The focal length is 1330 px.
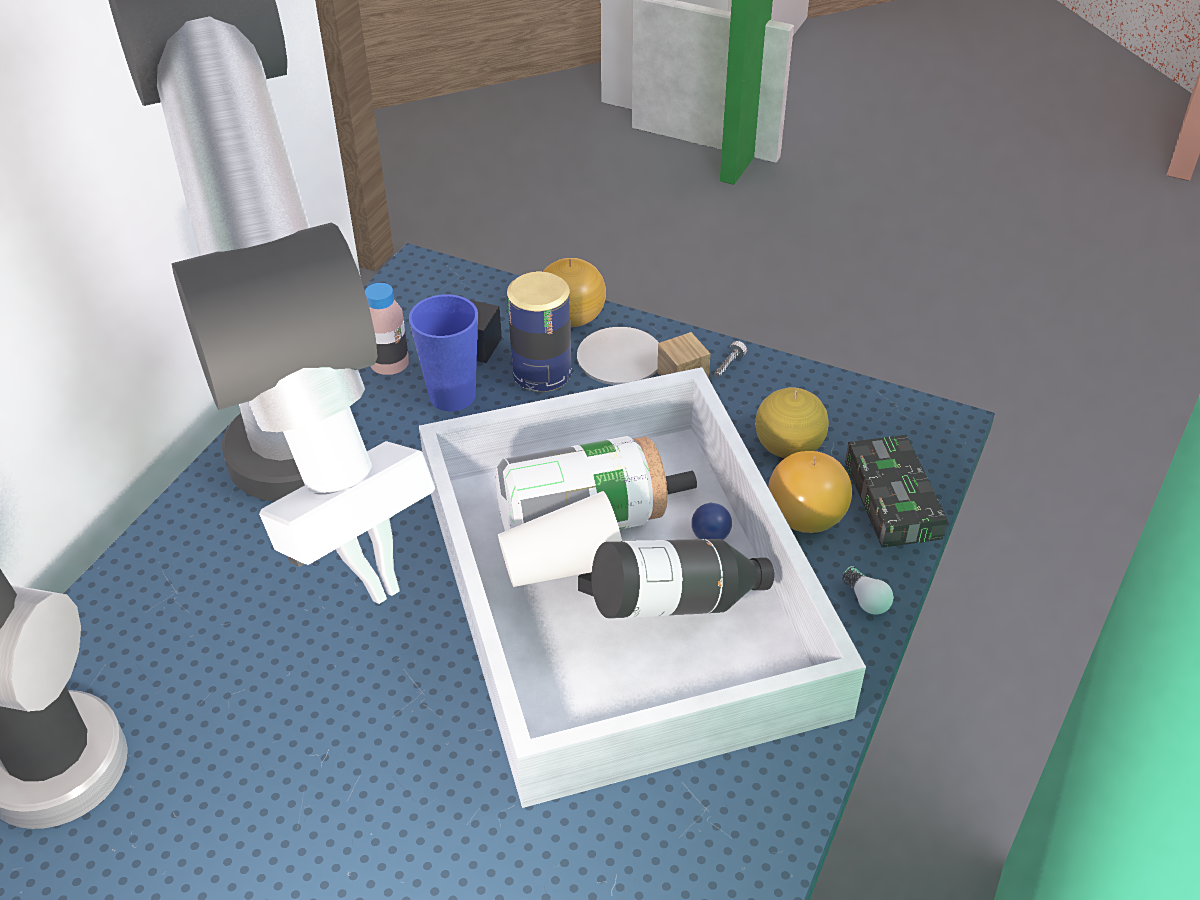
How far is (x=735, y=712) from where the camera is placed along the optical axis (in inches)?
43.23

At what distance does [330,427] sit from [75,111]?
514 mm

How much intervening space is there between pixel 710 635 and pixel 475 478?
30.8cm

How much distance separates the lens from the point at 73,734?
108.3cm

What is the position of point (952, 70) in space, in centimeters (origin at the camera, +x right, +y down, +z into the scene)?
(98.3, -105.8, 370.1)

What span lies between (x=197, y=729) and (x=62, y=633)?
18.5 cm

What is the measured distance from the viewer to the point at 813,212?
10.540ft

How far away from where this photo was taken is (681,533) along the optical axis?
131.4 cm

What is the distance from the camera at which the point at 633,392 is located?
4.460ft

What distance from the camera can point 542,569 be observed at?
118.7 cm

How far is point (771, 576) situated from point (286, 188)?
556mm

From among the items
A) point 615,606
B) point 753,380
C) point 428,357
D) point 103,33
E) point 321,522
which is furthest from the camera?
point 753,380

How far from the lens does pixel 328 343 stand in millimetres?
881

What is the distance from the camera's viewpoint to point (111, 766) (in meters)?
1.102

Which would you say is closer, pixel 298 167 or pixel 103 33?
pixel 103 33

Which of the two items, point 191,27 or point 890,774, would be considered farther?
point 890,774

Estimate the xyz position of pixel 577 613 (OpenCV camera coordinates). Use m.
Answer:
(-0.021, 0.153, 1.244)
